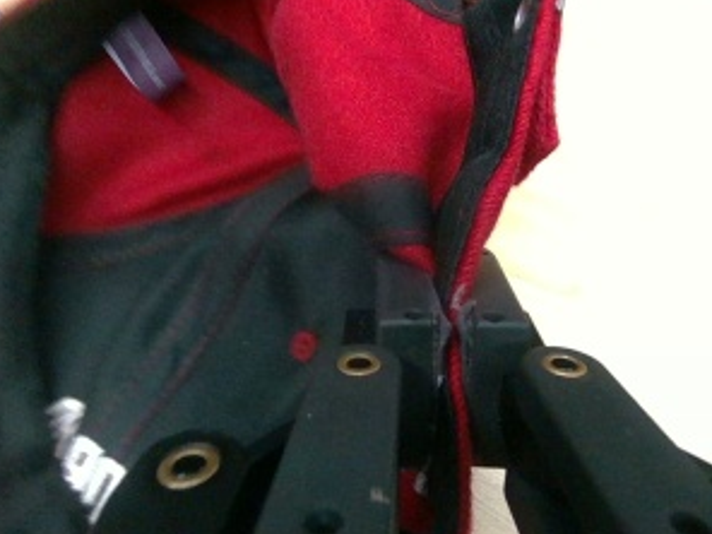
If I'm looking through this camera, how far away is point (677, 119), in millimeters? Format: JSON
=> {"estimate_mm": 252}
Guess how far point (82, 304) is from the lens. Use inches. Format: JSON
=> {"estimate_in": 7.3}
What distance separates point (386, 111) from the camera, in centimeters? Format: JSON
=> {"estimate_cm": 11.9}
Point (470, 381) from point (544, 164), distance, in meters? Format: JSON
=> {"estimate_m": 0.180}
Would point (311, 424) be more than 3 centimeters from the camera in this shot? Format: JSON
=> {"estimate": true}
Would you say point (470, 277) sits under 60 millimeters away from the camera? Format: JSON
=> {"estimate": false}
